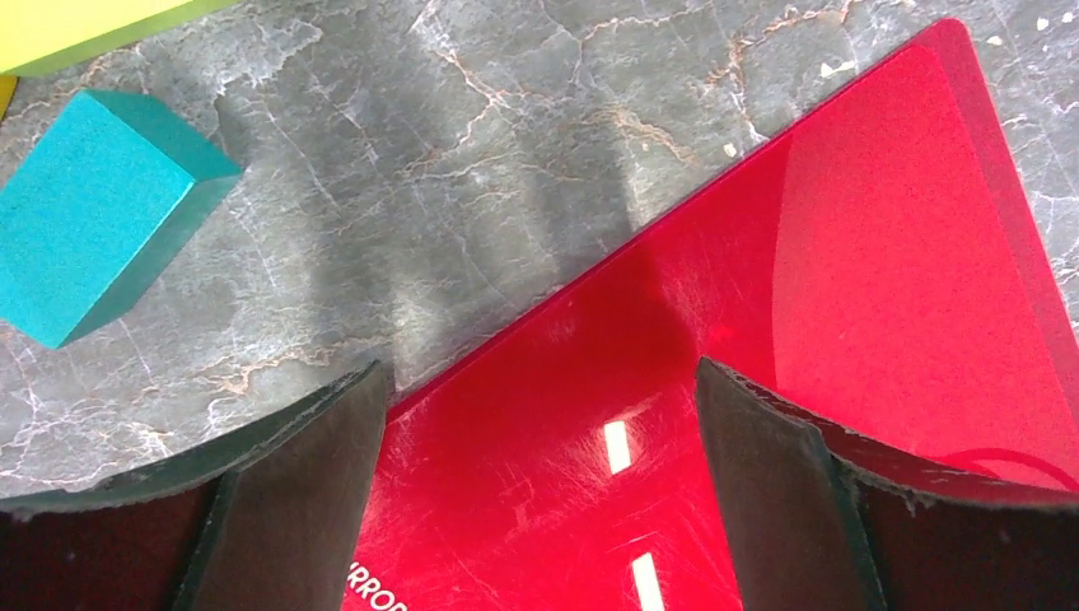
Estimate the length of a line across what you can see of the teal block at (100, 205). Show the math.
True size ≈ 5.4 cm
Opposite edges: (7, 320), (175, 115)
Size in pixels = √((175 - 7)² + (320 - 115)²) = 265 px
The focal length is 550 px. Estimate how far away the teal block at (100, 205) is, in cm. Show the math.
Distance = focal length × true size / size in pixels = 550 × 5.4 / 265 = 11.2 cm
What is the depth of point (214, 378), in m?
0.147
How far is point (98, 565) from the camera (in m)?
0.054
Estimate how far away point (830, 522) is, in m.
0.080
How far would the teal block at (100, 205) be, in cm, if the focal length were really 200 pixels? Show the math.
Distance = focal length × true size / size in pixels = 200 × 5.4 / 265 = 4.1 cm
